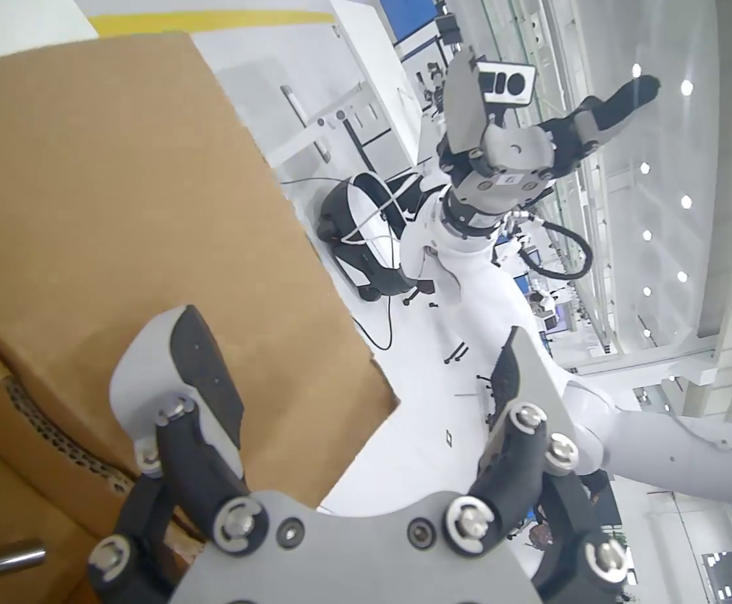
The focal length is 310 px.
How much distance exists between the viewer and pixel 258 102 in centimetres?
160.5

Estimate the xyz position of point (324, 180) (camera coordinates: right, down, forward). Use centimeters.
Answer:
(-26.2, -76.8, 197.3)

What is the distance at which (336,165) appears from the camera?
2.183 m

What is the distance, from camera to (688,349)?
5.075 metres

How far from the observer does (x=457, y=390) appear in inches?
123.55

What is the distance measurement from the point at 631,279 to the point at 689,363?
183.1 cm

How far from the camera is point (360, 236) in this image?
5.250 feet

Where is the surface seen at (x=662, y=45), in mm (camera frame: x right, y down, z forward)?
(4503, -3920, 4318)

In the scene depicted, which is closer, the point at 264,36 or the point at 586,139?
the point at 586,139

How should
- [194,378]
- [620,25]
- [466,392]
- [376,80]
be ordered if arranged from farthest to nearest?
[620,25] > [466,392] > [376,80] > [194,378]

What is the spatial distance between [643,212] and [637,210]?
0.135 m

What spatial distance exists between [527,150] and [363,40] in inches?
47.47

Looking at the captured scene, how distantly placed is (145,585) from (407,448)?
7.268ft

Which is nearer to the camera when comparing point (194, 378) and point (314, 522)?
point (314, 522)

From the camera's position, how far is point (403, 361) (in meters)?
2.335

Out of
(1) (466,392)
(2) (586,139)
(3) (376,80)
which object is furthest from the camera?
(1) (466,392)

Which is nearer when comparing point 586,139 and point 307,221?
point 586,139

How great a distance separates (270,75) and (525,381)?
224.3cm

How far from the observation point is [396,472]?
1.865 meters

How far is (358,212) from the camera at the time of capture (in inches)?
64.31

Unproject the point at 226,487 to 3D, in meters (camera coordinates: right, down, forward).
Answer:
(-0.032, 0.042, 0.067)

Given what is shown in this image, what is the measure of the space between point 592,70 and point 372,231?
253.15 inches

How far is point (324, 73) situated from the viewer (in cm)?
246.2
